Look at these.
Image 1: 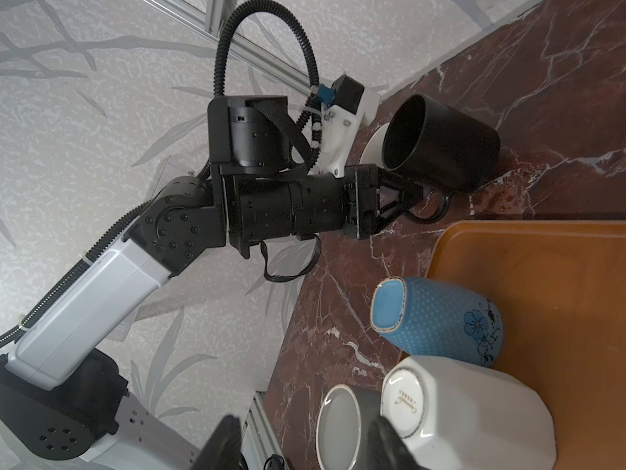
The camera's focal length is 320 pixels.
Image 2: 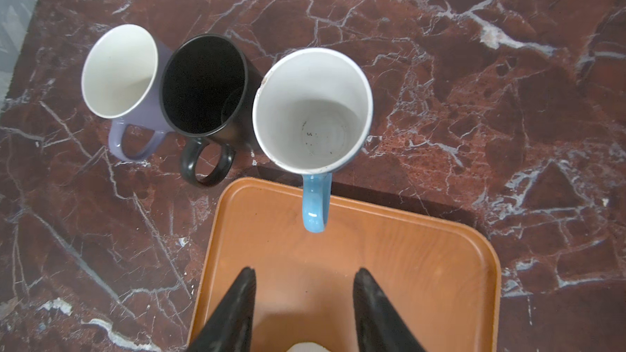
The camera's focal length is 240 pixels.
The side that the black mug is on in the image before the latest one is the right.
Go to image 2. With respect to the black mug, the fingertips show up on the right side of the frame.
